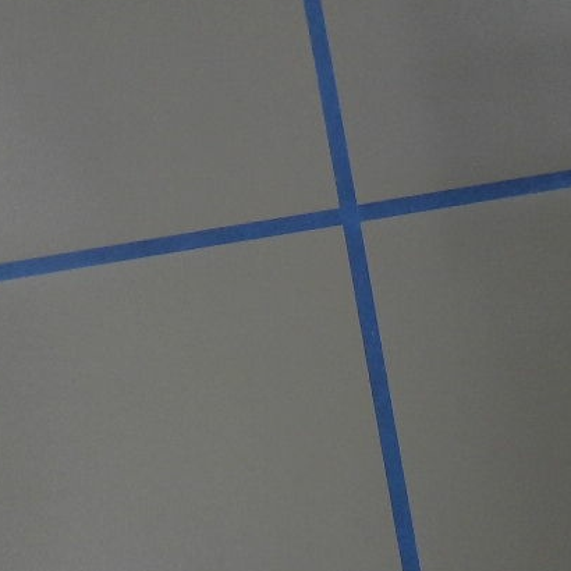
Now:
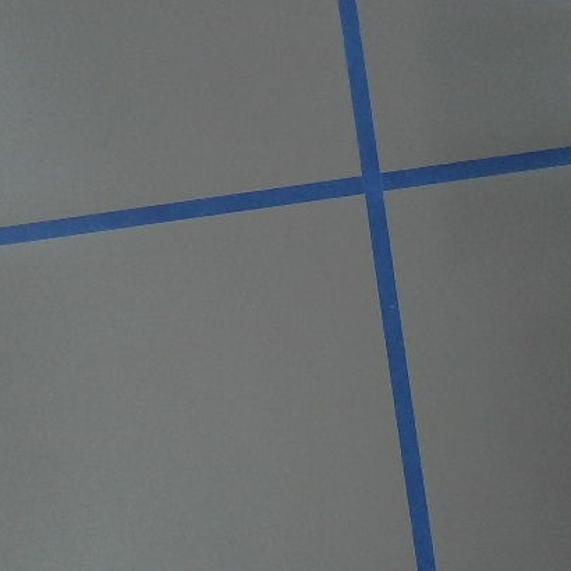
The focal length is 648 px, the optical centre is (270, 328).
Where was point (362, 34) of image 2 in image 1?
[336, 70]
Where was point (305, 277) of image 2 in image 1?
[288, 307]
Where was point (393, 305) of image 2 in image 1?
[374, 332]
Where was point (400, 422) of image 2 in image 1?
[385, 447]
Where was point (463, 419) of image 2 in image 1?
[446, 442]
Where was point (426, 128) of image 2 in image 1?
[401, 160]
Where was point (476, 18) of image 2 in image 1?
[446, 53]
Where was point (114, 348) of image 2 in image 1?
[102, 382]
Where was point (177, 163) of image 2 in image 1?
[160, 199]
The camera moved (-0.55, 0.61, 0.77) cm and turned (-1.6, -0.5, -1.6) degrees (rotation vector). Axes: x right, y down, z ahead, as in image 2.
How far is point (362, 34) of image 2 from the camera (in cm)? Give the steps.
Same point in image 1: (336, 70)
Lens distortion: small
Without the rotation = (336, 70) rotated by (1.6, 0.5, 1.6) degrees = (350, 51)
Shift in y = 51 − 34 = 17 px
Pixels from centre = 51 − 328 = -277 px
Depth = (focal length × move down − pixels from centre × move ahead) / shift = (648 × 0.61 − (-277) × 0.77) / 17 = (395.28 − (-213.29)) / 17 = 608.57 / 17 = 35.8 cm
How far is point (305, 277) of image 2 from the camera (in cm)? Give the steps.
Same point in image 1: (288, 307)
Lens distortion: small
Without the rotation = (288, 307) rotated by (1.6, 0.5, 1.6) degrees = (295, 289)
Shift in y = 289 − 277 = 12 px
Pixels from centre = 289 − 328 = -39 px
Depth = (focal length × move down − pixels from centre × move ahead) / shift = (648 × 0.61 − (-39) × 0.77) / 12 = (395.28 − (-30.03)) / 12 = 425.31 / 12 = 35.4 cm
